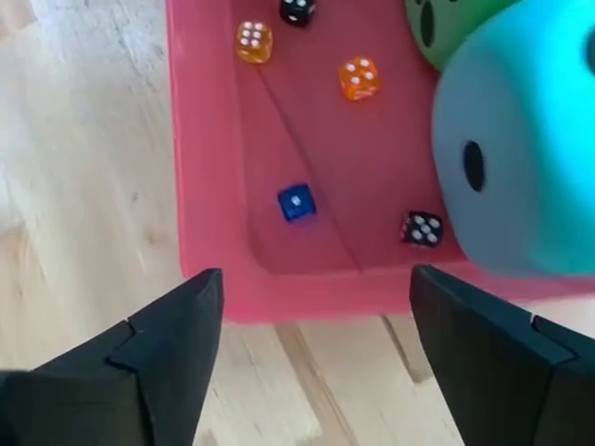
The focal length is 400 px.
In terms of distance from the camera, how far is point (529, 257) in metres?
0.118

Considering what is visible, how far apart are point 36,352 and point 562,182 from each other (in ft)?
0.701

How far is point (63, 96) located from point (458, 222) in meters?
0.191

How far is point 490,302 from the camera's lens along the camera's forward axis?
8.2 centimetres

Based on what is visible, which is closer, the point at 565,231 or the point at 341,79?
the point at 565,231

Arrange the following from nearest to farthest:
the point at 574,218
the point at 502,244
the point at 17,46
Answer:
1. the point at 574,218
2. the point at 502,244
3. the point at 17,46

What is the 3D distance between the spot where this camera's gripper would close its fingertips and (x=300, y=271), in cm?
7.0

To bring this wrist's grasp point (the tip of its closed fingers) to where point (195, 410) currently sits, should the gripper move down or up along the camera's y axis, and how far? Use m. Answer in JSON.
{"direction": "down", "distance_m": 0.021}

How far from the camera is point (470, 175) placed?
0.141m

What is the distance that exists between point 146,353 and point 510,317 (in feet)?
0.210

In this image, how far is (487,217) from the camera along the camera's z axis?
0.135 meters

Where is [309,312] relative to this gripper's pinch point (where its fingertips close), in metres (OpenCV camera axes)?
(-0.003, 0.020, 0.062)

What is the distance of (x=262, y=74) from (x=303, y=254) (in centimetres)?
8.6

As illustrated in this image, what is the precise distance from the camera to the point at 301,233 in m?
0.180

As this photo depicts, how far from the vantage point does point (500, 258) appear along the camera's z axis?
13.4 cm

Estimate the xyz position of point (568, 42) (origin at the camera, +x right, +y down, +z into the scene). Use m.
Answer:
(0.069, -0.046, 0.103)

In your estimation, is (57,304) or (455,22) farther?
(57,304)

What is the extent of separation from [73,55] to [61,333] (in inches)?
5.32

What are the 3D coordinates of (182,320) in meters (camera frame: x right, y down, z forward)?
(-0.021, 0.018, 0.075)

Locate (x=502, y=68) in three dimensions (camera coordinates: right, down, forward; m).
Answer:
(0.058, -0.043, 0.114)

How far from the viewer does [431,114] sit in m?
0.168

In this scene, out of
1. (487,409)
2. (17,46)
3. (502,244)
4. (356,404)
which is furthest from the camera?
(17,46)

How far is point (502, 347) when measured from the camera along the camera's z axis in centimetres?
7.0

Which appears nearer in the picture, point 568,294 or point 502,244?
point 502,244

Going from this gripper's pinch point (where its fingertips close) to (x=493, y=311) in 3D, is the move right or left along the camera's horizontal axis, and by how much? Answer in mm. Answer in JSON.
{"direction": "right", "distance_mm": 30}

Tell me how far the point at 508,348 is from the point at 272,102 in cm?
15.0

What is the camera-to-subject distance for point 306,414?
0.567 feet
